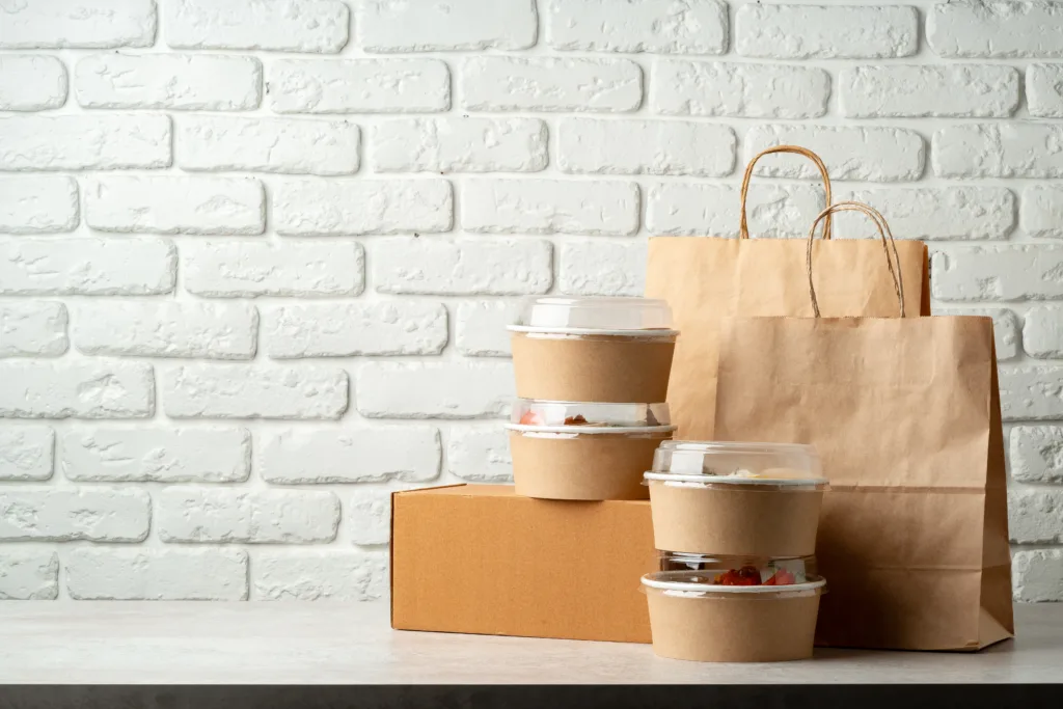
Looking at this photo, is the painted brick at (157, 454) or the cardboard box farther from where the picture was taken?
The painted brick.
I want to know how far the small kraft paper bag at (886, 460) is from the camera.
1.49 metres.
What's the camera's distance to the spot at pixel (918, 489)?
1.48 metres.
For this photo, is the spot at pixel (873, 369) or the spot at pixel (498, 233) closer to the camera?
The spot at pixel (873, 369).
